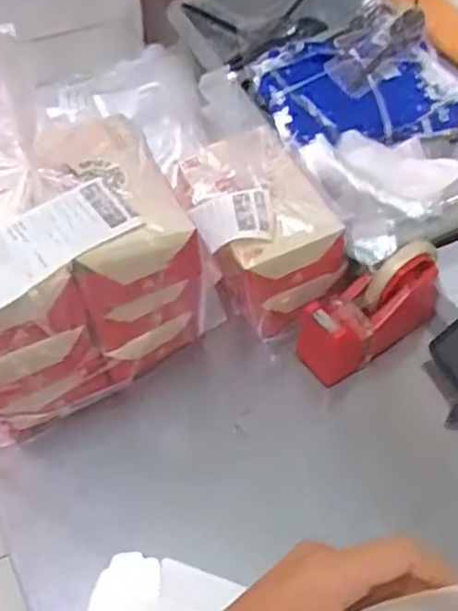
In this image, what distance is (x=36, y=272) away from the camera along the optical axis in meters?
0.57

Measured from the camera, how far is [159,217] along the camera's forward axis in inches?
23.84

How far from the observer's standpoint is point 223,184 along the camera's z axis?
0.71 m

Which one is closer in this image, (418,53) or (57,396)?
(57,396)

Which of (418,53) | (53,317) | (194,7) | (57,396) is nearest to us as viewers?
(53,317)

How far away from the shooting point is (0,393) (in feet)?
2.07

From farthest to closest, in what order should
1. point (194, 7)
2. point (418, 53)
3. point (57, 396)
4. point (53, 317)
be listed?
point (194, 7) → point (418, 53) → point (57, 396) → point (53, 317)

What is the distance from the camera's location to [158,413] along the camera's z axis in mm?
733

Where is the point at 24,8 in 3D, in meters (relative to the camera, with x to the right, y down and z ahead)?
(-0.247, -0.359, 0.937)

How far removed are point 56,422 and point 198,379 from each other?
0.15 metres

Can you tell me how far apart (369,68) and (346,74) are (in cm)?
2.9

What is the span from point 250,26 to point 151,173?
0.45 m

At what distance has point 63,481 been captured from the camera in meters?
0.71

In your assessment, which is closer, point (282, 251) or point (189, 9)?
point (282, 251)

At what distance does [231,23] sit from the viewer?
987 mm

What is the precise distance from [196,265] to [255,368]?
0.17 m

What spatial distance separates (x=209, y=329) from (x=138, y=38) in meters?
0.46

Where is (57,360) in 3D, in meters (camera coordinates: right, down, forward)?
(-0.154, 0.052, 0.641)

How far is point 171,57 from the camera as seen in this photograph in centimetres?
98.8

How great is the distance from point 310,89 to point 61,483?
0.52 metres

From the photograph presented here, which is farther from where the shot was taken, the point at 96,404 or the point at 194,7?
the point at 194,7

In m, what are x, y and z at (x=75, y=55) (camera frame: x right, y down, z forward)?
(-0.202, -0.330, 1.007)

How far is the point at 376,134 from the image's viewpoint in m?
0.81
